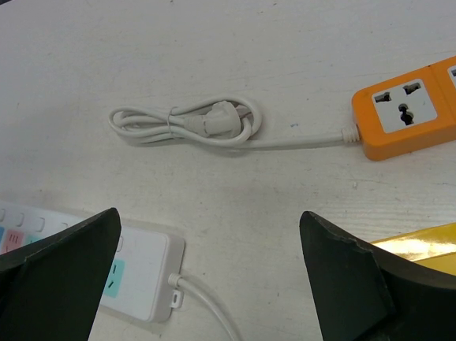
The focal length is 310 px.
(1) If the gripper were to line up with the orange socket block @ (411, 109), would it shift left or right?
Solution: right
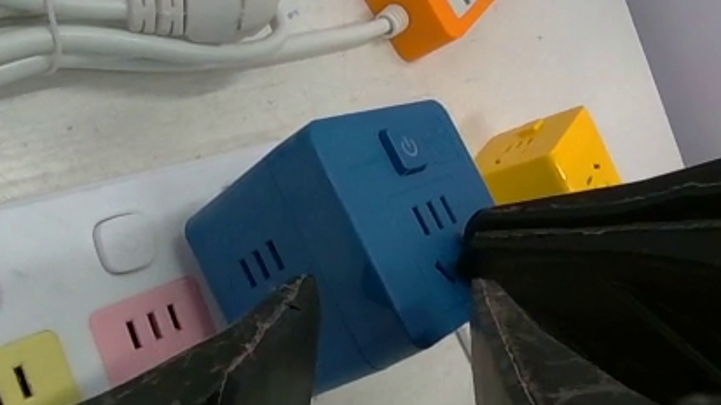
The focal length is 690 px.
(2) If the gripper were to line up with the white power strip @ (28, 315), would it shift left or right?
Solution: left
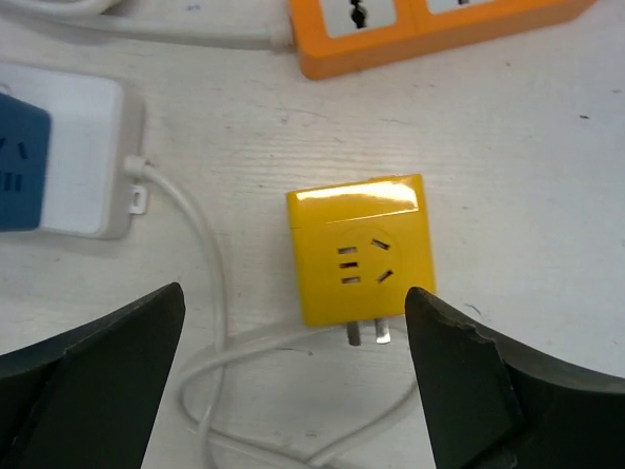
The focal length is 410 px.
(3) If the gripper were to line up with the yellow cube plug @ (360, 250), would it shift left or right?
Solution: right
